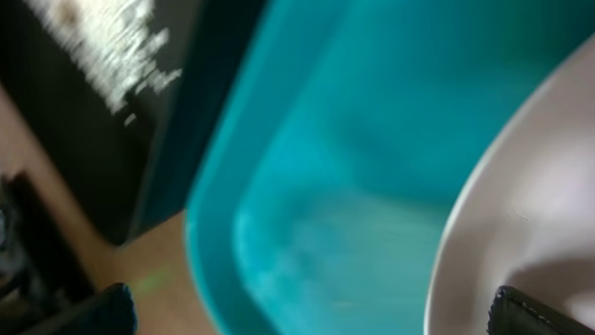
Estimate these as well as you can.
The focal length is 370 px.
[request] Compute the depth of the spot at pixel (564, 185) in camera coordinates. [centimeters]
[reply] approx. 7.9cm
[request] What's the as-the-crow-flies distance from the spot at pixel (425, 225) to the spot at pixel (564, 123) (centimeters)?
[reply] approx. 4.6cm
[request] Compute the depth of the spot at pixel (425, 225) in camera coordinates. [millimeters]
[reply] approx. 109mm
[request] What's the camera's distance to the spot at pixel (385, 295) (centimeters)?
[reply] approx. 12.3cm
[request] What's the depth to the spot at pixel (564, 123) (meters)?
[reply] approx. 0.076m
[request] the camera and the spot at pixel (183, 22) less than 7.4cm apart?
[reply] no
